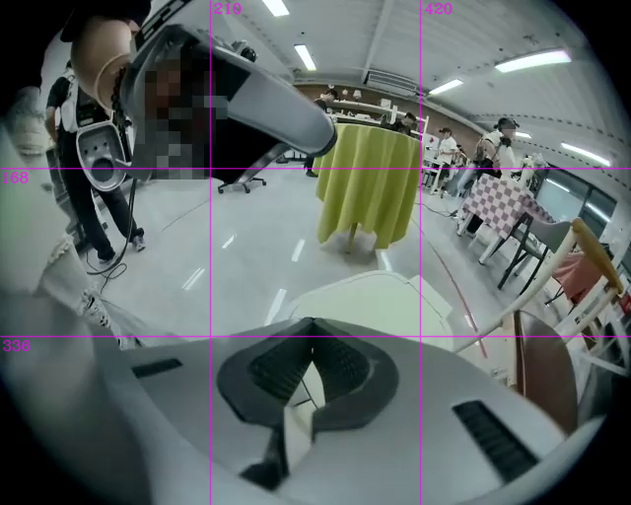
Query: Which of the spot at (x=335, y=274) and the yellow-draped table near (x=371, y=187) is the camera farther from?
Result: the spot at (x=335, y=274)
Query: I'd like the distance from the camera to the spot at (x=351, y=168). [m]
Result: 0.672 m
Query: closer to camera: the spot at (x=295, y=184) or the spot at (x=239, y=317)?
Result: the spot at (x=239, y=317)
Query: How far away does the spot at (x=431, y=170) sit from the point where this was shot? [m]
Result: 2.592 m
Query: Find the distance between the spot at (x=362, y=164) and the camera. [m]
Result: 0.625 m
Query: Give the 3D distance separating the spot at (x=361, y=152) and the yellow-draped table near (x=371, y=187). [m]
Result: 0.175 m
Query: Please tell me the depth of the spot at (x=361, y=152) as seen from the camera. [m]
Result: 0.598 m
